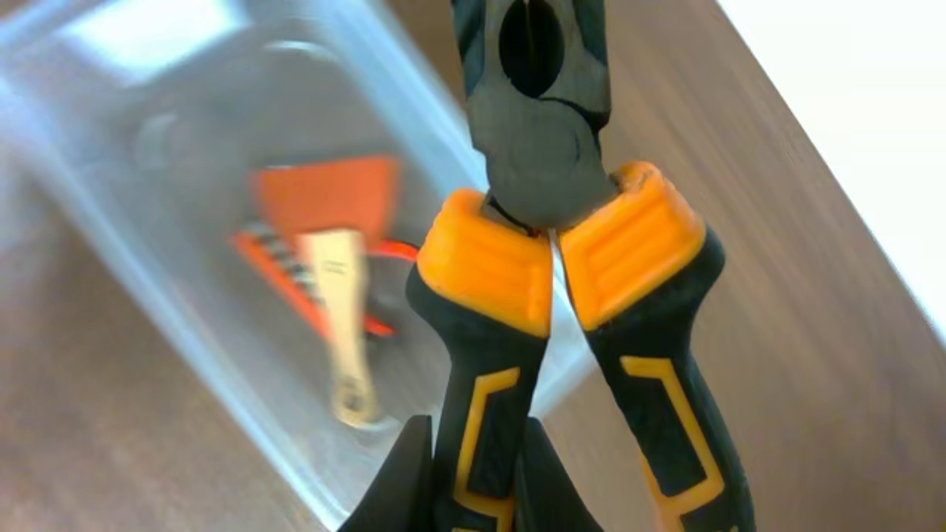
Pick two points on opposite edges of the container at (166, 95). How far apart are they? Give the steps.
Physical span ≈ 26.9 cm
Edges: (136, 300), (421, 61)
Span in the image = √((421 − 136)² + (300 − 61)²) = 372 px
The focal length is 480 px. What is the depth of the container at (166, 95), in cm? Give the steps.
Distance from the camera = focal length × physical span ÷ span in the image = 480 × 26.9 ÷ 372 = 34.7 cm
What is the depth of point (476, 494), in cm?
6.4
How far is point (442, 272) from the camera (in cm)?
6.9
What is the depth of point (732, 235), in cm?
41.1
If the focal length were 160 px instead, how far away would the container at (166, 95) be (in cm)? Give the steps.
Distance from the camera = focal length × physical span ÷ span in the image = 160 × 26.9 ÷ 372 = 11.6 cm
